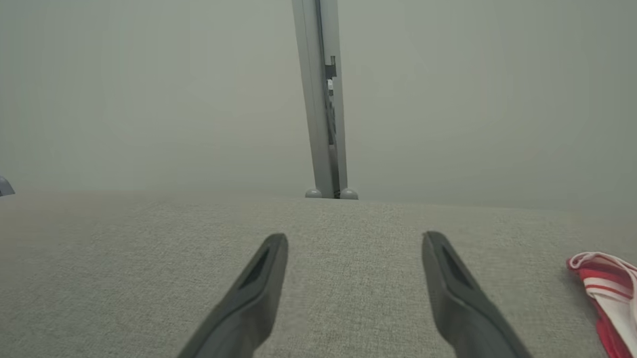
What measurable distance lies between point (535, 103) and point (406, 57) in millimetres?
227

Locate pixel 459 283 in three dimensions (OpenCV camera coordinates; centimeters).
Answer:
(3.5, 2.6, 7.8)

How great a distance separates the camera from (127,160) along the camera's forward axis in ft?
2.76

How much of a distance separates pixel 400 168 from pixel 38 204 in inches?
22.69

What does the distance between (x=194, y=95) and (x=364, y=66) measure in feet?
1.14

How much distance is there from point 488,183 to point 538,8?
289 mm

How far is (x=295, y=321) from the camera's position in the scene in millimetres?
218

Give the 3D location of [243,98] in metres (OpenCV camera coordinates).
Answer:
(-0.143, -0.155, 0.686)

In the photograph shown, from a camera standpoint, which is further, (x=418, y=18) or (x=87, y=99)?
(x=87, y=99)

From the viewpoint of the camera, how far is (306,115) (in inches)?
26.08

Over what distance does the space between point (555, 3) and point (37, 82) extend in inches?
40.97

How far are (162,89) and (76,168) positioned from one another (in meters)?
0.37

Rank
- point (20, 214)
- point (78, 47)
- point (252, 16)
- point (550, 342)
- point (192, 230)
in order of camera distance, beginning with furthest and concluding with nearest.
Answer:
point (78, 47)
point (252, 16)
point (20, 214)
point (192, 230)
point (550, 342)

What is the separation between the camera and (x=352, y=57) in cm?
60.5

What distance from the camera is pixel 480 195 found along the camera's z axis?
623 millimetres

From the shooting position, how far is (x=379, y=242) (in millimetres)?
298

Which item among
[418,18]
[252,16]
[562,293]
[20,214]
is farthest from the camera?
[252,16]

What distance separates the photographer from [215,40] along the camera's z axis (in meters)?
0.66

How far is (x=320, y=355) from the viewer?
0.19 m

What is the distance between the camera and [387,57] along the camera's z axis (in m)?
0.58

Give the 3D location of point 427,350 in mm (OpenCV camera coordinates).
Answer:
(65, 102, 185)

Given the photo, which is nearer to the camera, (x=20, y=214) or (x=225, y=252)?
(x=225, y=252)

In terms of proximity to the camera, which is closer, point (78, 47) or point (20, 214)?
point (20, 214)
